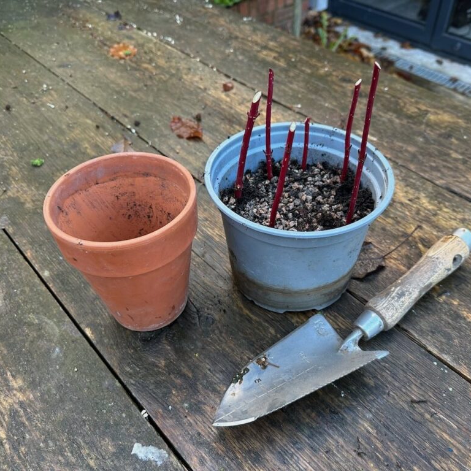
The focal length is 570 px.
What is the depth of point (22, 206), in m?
0.704
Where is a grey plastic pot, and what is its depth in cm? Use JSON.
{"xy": [287, 251], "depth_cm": 51.3}
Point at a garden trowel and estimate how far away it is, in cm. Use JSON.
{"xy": [328, 347], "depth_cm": 53.3}
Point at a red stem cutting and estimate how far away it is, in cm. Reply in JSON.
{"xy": [363, 142], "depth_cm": 51.6}
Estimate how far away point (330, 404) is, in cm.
52.0
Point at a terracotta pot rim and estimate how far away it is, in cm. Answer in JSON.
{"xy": [129, 241], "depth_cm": 46.1}
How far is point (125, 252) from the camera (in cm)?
46.4
